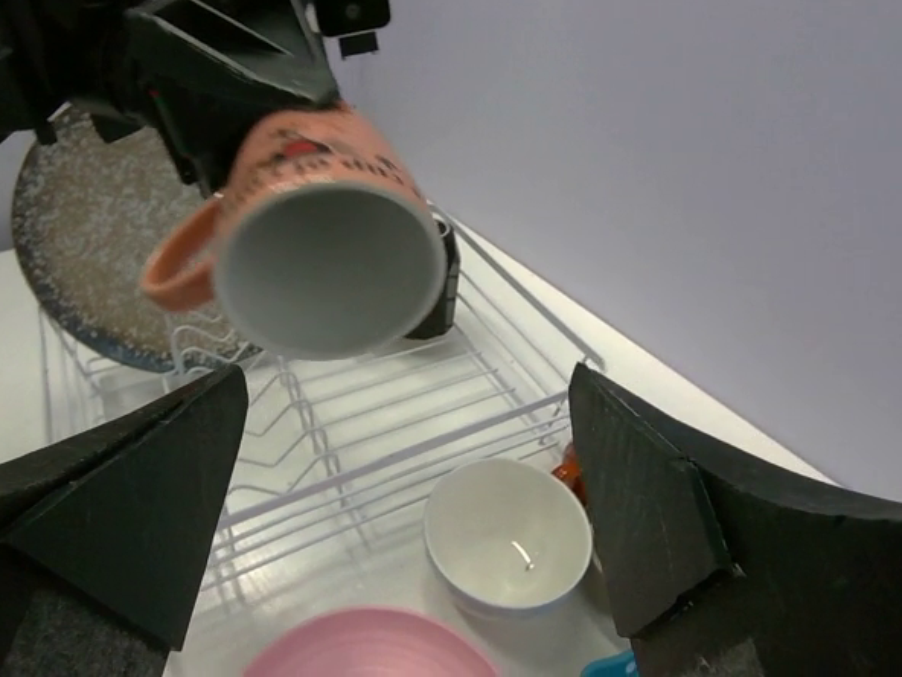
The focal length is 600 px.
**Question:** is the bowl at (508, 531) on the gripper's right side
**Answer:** Yes.

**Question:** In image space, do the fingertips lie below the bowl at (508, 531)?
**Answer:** No.

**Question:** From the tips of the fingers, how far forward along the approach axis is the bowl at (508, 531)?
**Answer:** 8.2 centimeters.

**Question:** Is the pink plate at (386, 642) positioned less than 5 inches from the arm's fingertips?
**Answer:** No.

